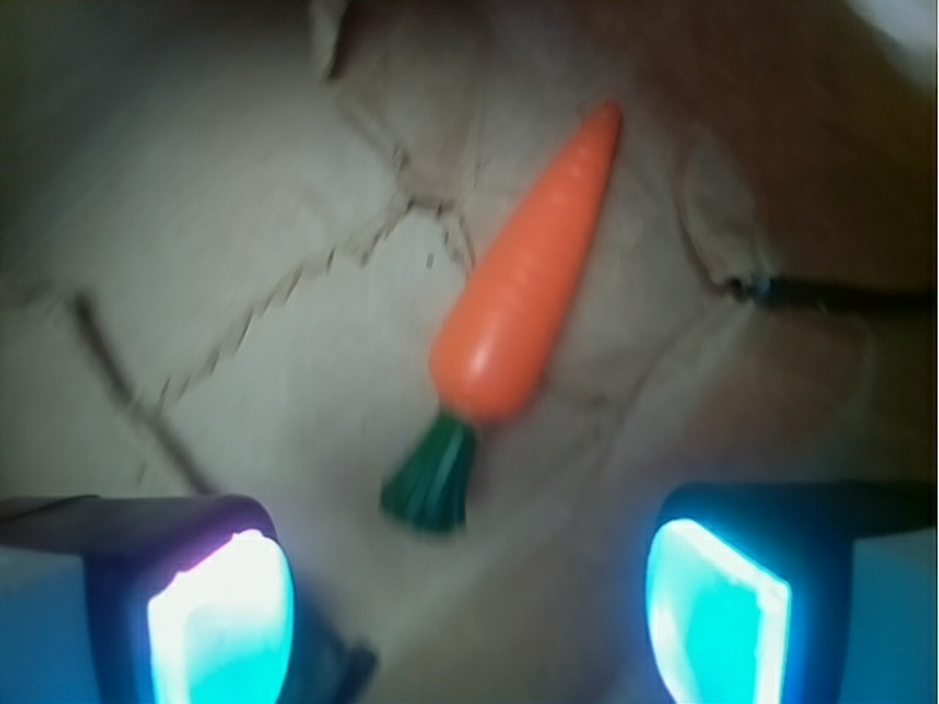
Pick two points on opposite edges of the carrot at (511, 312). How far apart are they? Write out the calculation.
Physical span ~ 13.5 cm
Endpoints: (407, 521), (615, 106)
Span in pixels = sqrt((615 - 407)**2 + (521 - 106)**2) = 464 px
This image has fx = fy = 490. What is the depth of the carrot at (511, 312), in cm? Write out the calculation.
Depth = focal length * physical span / span in pixels = 490 * 13.5 / 464 = 14.3 cm
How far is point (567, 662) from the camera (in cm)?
13.9
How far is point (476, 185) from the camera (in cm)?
15.0
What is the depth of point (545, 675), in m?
0.14
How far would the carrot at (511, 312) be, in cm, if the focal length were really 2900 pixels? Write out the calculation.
Depth = focal length * physical span / span in pixels = 2900 * 13.5 / 464 = 84.4 cm
